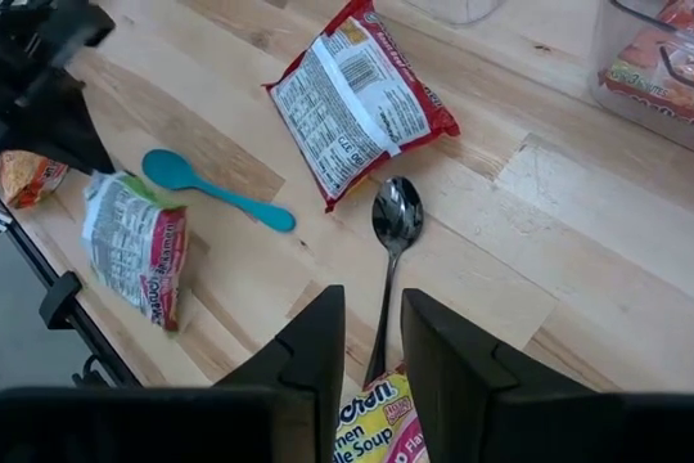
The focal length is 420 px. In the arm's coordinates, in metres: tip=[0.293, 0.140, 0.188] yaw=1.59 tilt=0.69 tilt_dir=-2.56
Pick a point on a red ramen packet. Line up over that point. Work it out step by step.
Red ramen packet: pixel (363, 113)
Where the gripper would land: (469, 316)
Gap right in the picture ≈ -0.059 m
Gap up in the picture ≈ 0.143 m
Picture right, in the arm's axes = (cos(yaw), sin(yaw)) = (cos(1.59), sin(1.59)) = (-0.019, 1.000)
Picture up, in the arm's axes = (-sin(yaw), cos(yaw)) = (-1.000, -0.019)
Move = gap right · picture right + gap up · picture up = -0.059 · (-0.019, 1.000) + 0.143 · (-1.000, -0.019) = (-0.142, -0.062) m
New position = tip + move = (0.293, 0.140) + (-0.142, -0.062) = (0.151, 0.078) m
Length of the move = √((-0.142)² + (-0.062)²) = 0.155 m
Lined up already (within 0.02 m)? 0.155 ≥ 0.02, so no
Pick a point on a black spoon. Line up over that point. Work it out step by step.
Black spoon: pixel (396, 207)
Where the gripper would land: (469, 316)
Gap right in the picture ≈ -0.044 m
Gap up in the picture ≈ 0.078 m
Picture right, in the arm's axes = (cos(yaw), sin(yaw)) = (cos(1.59), sin(1.59)) = (-0.019, 1.000)
Picture up, in the arm's axes = (-sin(yaw), cos(yaw)) = (-1.000, -0.019)
Move = gap right · picture right + gap up · picture up = -0.044 · (-0.019, 1.000) + 0.078 · (-1.000, -0.019) = (-0.077, -0.045) m
New position = tip + move = (0.293, 0.140) + (-0.077, -0.045) = (0.216, 0.095) m
Length of the move = √((-0.077)² + (-0.045)²) = 0.089 m
Lined up already (within 0.02 m)? 0.089 ≥ 0.02, so no
